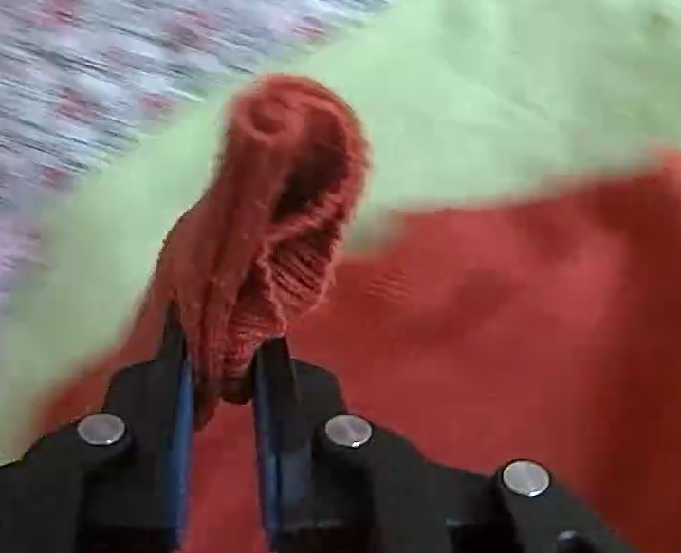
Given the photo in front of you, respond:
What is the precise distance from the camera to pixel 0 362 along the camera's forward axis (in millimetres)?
510

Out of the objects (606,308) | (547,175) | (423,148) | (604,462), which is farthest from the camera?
(423,148)

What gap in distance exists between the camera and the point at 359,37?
0.422m

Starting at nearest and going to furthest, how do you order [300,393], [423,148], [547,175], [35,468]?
[35,468] < [300,393] < [547,175] < [423,148]

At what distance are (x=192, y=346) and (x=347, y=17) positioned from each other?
1.309ft

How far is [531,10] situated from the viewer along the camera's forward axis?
0.342 meters

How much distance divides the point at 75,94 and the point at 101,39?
7.3cm

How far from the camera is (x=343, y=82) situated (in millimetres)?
414

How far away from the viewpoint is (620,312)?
22.3 centimetres

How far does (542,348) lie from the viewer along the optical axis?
9.33 inches

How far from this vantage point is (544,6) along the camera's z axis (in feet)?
1.105

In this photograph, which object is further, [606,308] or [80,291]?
[80,291]

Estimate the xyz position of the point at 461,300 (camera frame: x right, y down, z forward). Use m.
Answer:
(0.057, 0.012, 0.273)

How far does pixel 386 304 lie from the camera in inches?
11.52

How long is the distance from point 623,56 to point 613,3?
0.043 metres

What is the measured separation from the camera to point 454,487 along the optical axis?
83 millimetres

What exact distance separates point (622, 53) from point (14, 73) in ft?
1.700

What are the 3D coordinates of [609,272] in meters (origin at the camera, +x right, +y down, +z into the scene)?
(0.117, 0.003, 0.236)

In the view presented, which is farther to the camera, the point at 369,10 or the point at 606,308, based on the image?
the point at 369,10

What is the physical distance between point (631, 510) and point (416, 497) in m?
0.146

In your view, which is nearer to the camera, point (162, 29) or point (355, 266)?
point (355, 266)

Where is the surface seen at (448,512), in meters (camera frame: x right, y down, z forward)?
(0.016, 0.034, 0.079)
